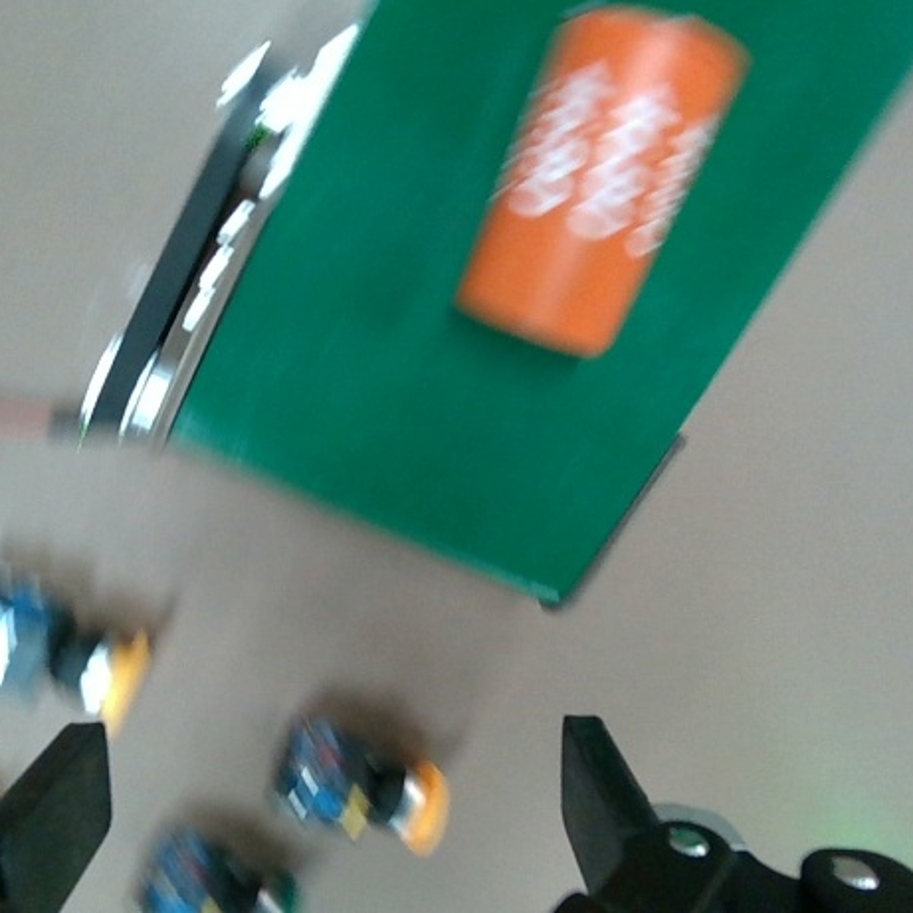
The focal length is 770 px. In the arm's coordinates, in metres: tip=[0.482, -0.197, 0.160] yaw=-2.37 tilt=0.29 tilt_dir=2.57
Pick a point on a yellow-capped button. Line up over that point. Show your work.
Yellow-capped button: pixel (367, 785)
Spot straight below the gripper: (336, 519)
Gap right in the image ≈ 0.008 m
Gap up in the image ≈ -0.157 m
Image right, in the arm's axes = (cos(yaw), sin(yaw)) = (cos(-2.37), sin(-2.37)) = (-0.717, -0.697)
Image up, in the arm's axes = (-sin(yaw), cos(yaw)) = (0.697, -0.717)
Move = gap right · image right + gap up · image up = 0.008 · (-0.717, -0.697) + (-0.157) · (0.697, -0.717) = (-0.115, 0.107) m
New position = tip + move = (0.482, -0.197) + (-0.115, 0.107) = (0.367, -0.090) m
Distance to move = √((-0.115)² + 0.107²) = 0.157 m
Lined up before moving (within 0.02 m)? 0.157 ≥ 0.02, so no
